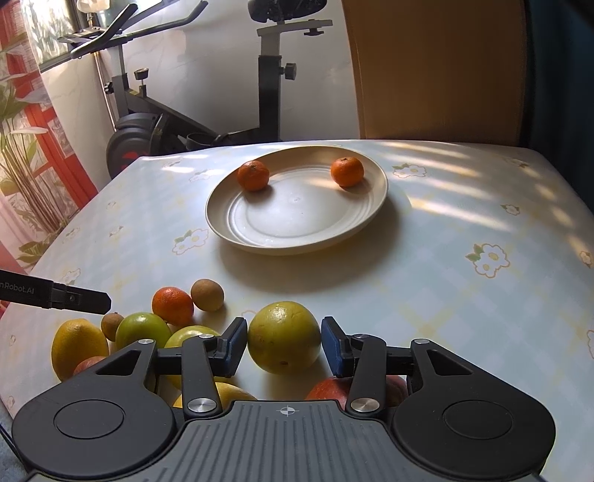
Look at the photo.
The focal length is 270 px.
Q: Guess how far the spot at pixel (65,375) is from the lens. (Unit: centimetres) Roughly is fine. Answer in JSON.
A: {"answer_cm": 16}
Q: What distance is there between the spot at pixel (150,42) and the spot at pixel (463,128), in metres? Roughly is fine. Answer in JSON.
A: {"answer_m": 1.24}
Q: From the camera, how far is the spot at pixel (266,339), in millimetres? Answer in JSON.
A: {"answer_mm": 132}
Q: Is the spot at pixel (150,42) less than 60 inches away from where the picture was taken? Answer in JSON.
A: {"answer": true}
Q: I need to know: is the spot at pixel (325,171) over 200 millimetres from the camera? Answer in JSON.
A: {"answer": true}
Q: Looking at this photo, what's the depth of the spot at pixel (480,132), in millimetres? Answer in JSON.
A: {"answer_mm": 361}
